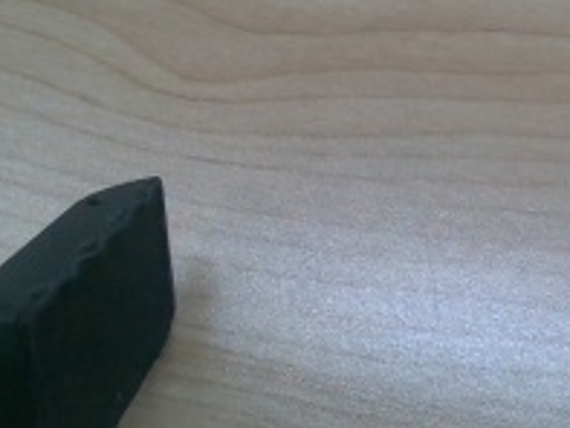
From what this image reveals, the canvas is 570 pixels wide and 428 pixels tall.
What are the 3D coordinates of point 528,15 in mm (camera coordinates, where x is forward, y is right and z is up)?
(125, 51, 42)

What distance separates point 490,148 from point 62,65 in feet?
0.288

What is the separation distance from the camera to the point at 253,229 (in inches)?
4.53

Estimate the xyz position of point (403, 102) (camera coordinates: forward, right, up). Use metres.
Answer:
(0.121, 0.023, 0.022)

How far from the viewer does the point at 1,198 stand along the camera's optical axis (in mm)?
123

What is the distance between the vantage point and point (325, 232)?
113 mm

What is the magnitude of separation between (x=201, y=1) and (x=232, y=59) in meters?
0.017

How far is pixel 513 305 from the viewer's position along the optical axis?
0.339 feet

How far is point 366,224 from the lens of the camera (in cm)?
11.3

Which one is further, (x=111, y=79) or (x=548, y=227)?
(x=111, y=79)

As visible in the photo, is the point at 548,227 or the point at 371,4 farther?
the point at 371,4

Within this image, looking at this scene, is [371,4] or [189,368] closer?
[189,368]

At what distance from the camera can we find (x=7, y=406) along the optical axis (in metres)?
0.066

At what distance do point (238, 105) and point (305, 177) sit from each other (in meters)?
0.021

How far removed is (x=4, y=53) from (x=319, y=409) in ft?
0.316

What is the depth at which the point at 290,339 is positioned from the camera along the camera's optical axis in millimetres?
106

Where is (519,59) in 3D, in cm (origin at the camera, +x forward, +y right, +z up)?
(12.1, 4.8, 3.1)

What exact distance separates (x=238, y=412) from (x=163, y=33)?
7.8 cm

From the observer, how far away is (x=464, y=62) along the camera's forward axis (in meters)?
0.123

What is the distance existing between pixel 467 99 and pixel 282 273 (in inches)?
1.94

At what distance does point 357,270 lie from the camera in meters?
0.109
